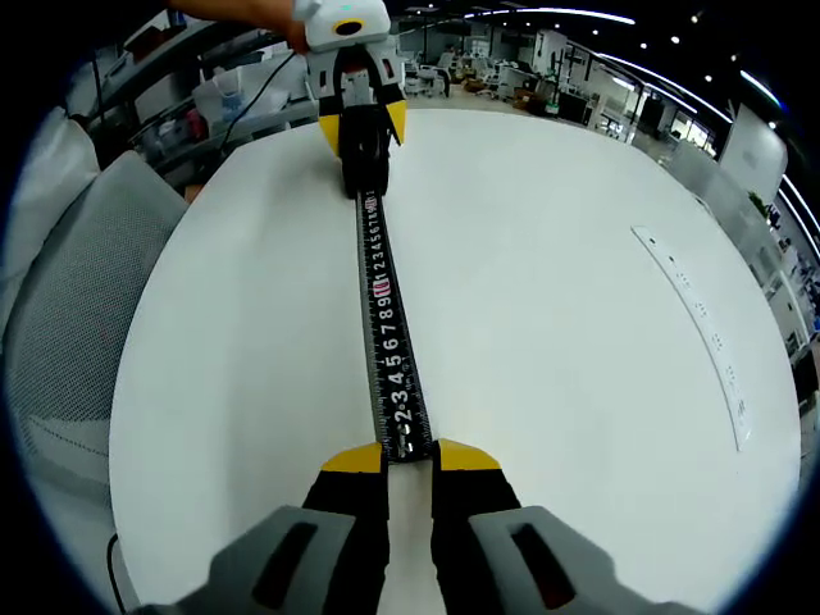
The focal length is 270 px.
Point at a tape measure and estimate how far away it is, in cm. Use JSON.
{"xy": [400, 413], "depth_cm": 11.8}
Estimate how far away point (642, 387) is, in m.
0.138
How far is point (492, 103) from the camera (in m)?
3.215
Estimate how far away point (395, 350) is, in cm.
13.8
